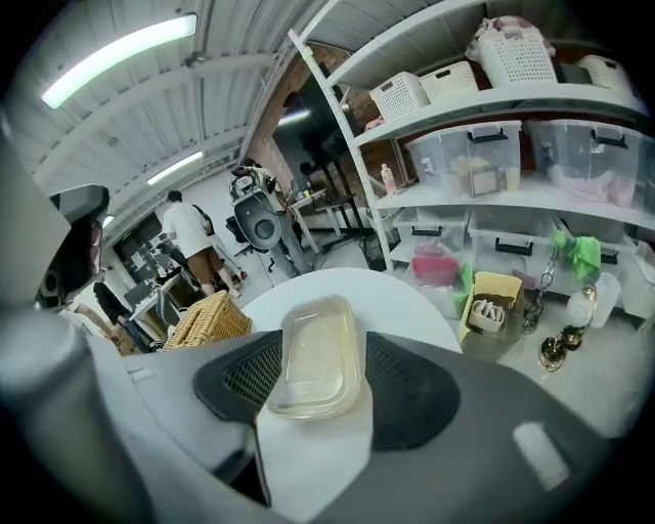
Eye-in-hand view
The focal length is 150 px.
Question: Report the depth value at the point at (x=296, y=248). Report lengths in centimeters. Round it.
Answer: 158 centimeters.

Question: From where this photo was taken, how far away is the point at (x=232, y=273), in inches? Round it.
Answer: 105 inches.

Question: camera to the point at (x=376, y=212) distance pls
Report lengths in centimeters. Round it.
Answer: 99 centimeters.

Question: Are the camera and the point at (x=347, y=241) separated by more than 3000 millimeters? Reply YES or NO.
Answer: NO.

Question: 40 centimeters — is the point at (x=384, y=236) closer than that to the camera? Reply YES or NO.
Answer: NO.

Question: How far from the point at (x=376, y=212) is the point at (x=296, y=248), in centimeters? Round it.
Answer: 89 centimeters.

